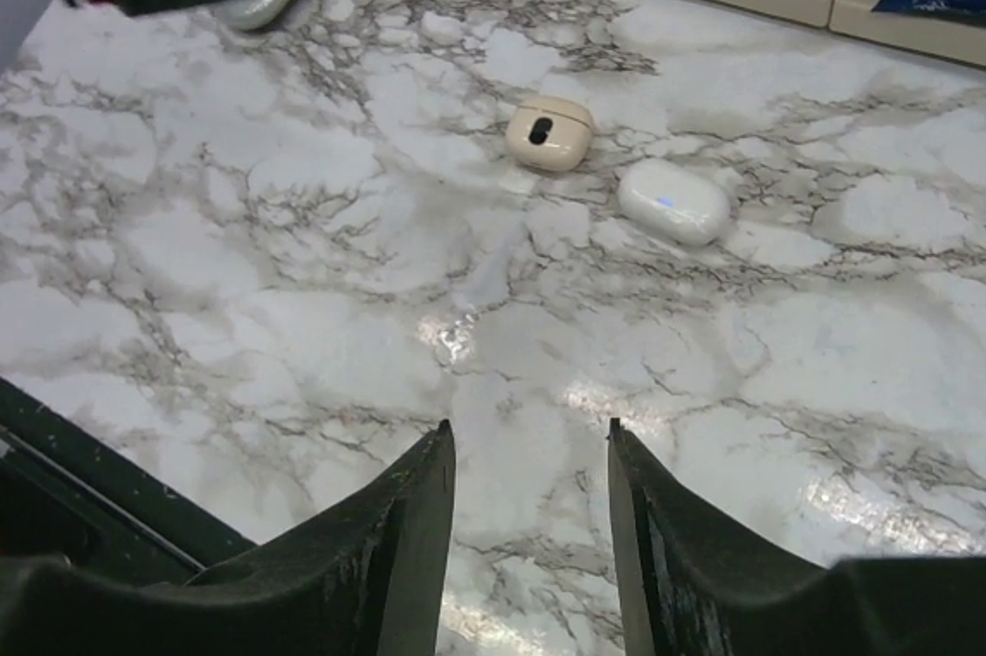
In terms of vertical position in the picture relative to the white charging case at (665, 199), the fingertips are further down.
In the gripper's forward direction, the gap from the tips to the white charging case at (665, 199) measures 0.241 meters.
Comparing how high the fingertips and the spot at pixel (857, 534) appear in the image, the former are higher.
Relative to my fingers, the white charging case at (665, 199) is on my right.
